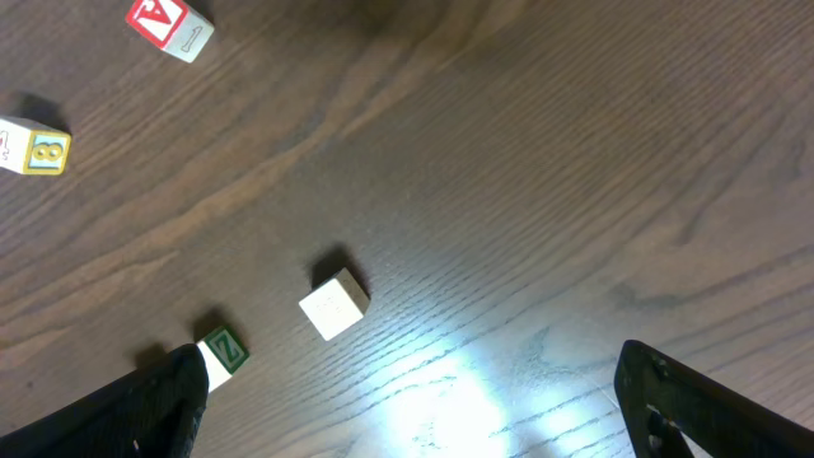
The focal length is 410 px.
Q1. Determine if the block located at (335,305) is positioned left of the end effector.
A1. yes

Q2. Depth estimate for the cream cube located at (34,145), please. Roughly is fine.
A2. approx. 26 cm

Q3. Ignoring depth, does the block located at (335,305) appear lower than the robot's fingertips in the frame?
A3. no

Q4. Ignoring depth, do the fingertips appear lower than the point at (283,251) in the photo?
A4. yes

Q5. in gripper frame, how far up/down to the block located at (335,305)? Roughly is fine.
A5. down by 8 cm

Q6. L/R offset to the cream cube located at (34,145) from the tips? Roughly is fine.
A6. left by 24 cm

